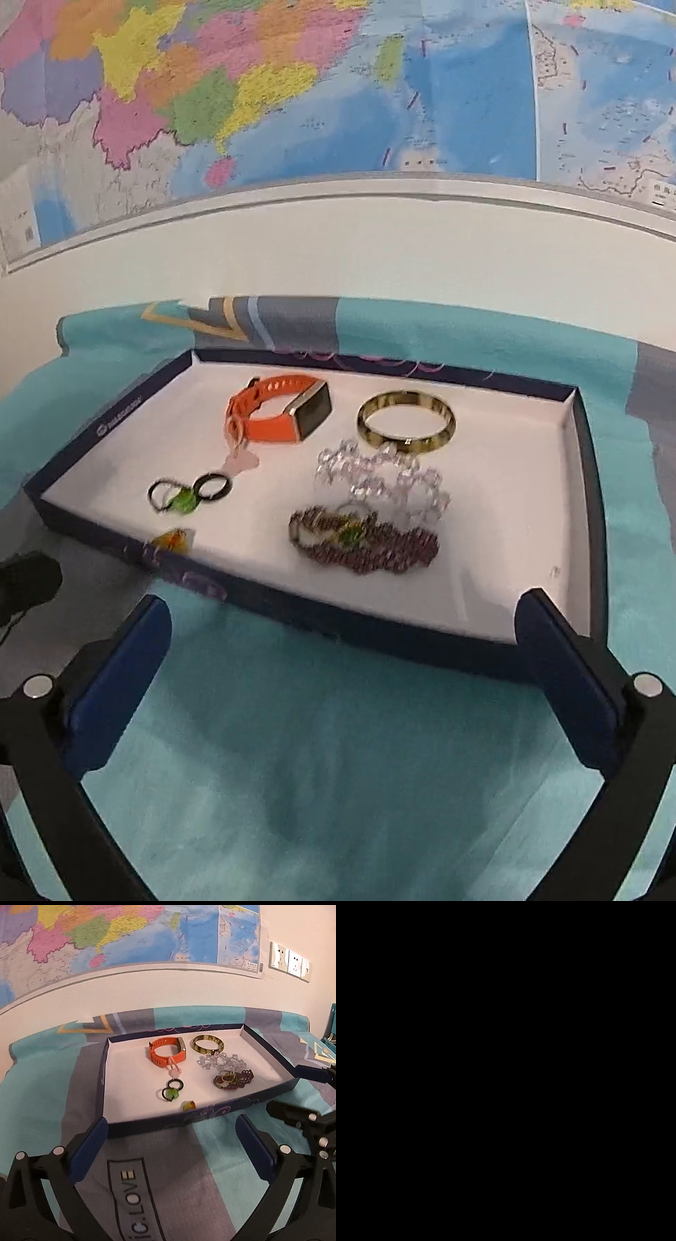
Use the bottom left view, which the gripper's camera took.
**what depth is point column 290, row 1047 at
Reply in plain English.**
30.4 cm, roughly.

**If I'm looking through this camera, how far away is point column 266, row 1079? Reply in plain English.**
Looks like 22.8 cm.

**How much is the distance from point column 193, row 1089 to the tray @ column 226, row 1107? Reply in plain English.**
I get 5.7 cm.

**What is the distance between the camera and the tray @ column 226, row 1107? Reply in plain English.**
It's 17.1 cm away.

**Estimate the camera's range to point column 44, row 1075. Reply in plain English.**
24.3 cm, roughly.

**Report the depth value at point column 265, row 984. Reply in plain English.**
About 35.1 cm.

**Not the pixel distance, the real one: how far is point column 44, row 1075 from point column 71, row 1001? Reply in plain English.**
Around 18.0 cm, point to point.

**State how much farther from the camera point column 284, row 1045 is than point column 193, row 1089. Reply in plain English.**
Just about 9.6 cm.

